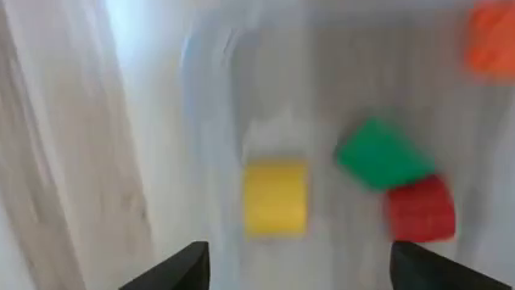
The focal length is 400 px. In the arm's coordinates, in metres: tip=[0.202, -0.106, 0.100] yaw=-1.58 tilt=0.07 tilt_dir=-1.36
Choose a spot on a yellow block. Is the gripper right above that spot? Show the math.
Yellow block: at (275, 198)
Spot straight below the gripper: (271, 171)
Offset right in the image: about 0.002 m
Offset up in the image: about -0.012 m
Image right, in the arm's axes = (cos(yaw), sin(yaw)) = (cos(-1.58), sin(-1.58)) = (-0.009, -1.000)
Image up, in the arm's axes = (-sin(yaw), cos(yaw)) = (1.000, -0.009)
Move = offset right * image right + offset up * image up = 0.002 * (-0.009, -1.000) + (-0.012) * (1.000, -0.009) = (-0.012, -0.002) m
Goal = tip + move = (0.202, -0.106) + (-0.012, -0.002) = (0.190, -0.108) m
Length of the move = sqrt((-0.012)^2 + (-0.002)^2) = 0.012 m
Lined up (within 0.02 m)? 0.012 < 0.02, so yes
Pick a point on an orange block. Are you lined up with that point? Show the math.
Orange block: at (514, 33)
Spot straight below the gripper: (271, 171)
Offset right in the image: about 0.096 m
Offset up in the image: about 0.063 m
Image right, in the arm's axes = (cos(yaw), sin(yaw)) = (cos(-1.58), sin(-1.58)) = (-0.009, -1.000)
Image up, in the arm's axes = (-sin(yaw), cos(yaw)) = (1.000, -0.009)
Move = offset right * image right + offset up * image up = 0.096 * (-0.009, -1.000) + 0.063 * (1.000, -0.009) = (0.062, -0.097) m
Goal = tip + move = (0.202, -0.106) + (0.062, -0.097) = (0.264, -0.203) m
Length of the move = sqrt(0.062^2 + (-0.097)^2) = 0.115 m
Lined up (within 0.02 m)? 0.115 >= 0.02, so no
